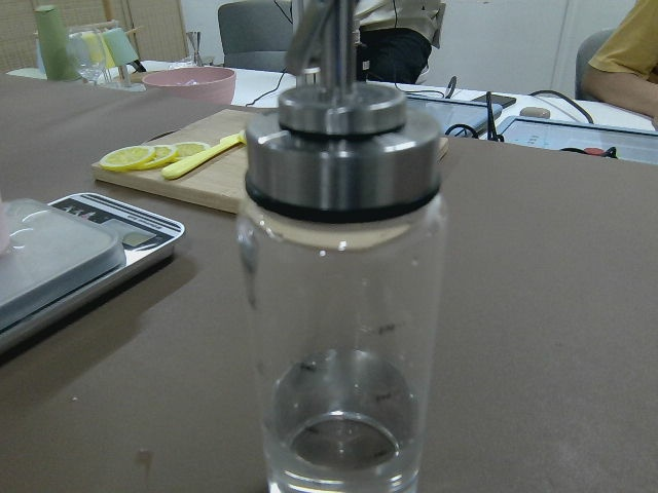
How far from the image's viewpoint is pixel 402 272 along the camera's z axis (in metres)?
0.127

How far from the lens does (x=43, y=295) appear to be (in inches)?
11.41

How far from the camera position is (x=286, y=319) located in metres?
0.128

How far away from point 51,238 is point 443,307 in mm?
275

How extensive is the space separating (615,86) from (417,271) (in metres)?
1.182

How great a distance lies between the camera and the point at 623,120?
968 mm

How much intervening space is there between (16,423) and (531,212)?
408 mm

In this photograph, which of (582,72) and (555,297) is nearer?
(555,297)

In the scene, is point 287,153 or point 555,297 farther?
point 555,297

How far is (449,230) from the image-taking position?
40.6cm

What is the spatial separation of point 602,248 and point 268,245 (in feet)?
1.125

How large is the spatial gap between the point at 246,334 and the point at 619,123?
0.967m

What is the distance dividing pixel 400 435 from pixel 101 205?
36.0 centimetres

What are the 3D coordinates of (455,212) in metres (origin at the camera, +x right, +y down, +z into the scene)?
(0.114, -0.030, 0.433)

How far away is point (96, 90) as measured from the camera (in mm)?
895

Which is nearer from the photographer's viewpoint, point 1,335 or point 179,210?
point 1,335

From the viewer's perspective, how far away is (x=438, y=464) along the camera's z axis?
219mm

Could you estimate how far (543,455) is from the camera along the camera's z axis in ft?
0.727

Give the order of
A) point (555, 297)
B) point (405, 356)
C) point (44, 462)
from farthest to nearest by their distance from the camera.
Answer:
1. point (555, 297)
2. point (44, 462)
3. point (405, 356)

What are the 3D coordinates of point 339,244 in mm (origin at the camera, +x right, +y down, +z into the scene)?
(2, 0, 115)

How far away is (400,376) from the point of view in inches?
5.46

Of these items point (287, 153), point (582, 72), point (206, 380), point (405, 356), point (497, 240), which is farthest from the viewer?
point (582, 72)

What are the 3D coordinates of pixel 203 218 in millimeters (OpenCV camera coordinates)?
(-117, -25, 437)
